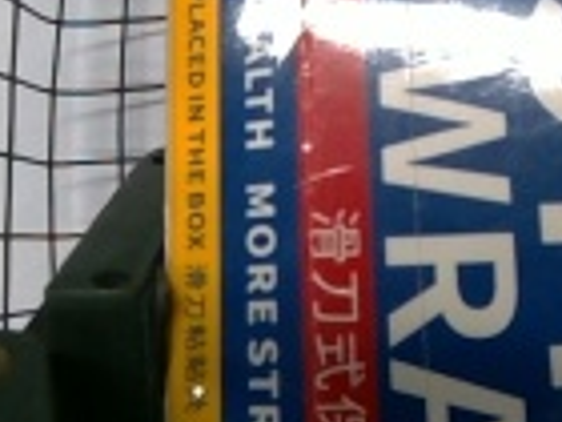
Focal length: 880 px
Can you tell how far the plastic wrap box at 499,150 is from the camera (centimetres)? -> 6.0 cm
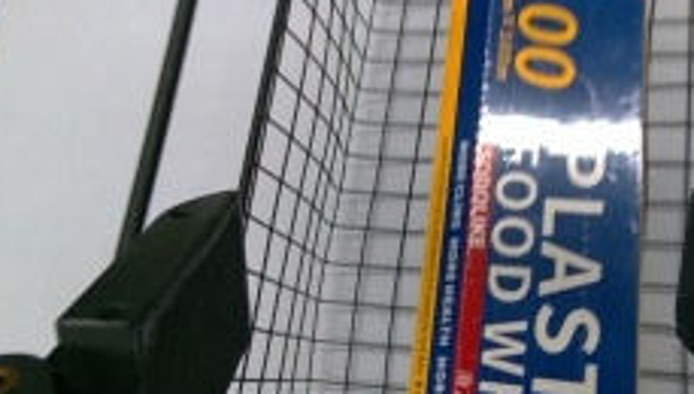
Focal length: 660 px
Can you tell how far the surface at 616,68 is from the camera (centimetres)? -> 15.6 cm
